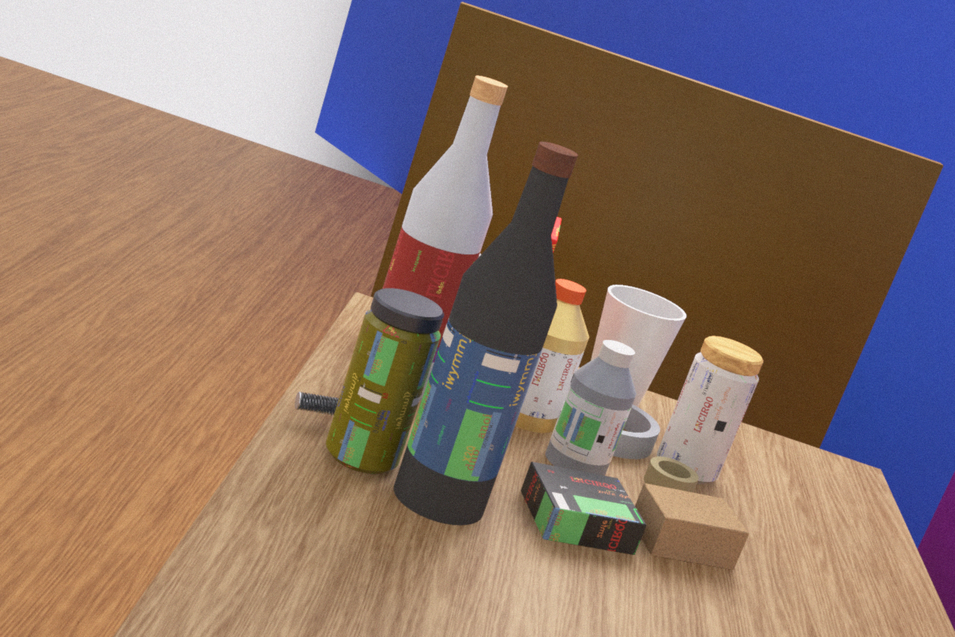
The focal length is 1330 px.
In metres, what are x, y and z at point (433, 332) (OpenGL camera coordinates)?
(-0.035, -0.011, -1.045)

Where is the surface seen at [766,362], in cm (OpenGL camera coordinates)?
(38.3, -5.9, -176.4)

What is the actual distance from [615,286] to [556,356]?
0.620ft

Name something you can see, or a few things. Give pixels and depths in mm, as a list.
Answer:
- cup (639, 330): 1350 mm

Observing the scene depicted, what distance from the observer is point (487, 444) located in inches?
40.16

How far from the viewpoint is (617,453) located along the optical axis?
1272 millimetres

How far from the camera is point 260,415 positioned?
332.6cm

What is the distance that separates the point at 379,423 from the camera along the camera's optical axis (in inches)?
41.52

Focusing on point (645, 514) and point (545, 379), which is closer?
point (645, 514)

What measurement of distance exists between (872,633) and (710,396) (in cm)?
26.0

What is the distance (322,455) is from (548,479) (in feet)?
0.61

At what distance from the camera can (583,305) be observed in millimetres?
1767

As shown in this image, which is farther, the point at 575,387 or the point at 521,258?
the point at 575,387

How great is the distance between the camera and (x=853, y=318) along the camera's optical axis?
5.688ft

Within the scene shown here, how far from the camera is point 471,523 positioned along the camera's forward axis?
1.05 m

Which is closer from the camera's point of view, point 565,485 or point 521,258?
point 521,258

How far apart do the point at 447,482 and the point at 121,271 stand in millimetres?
3096

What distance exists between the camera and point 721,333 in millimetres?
1759
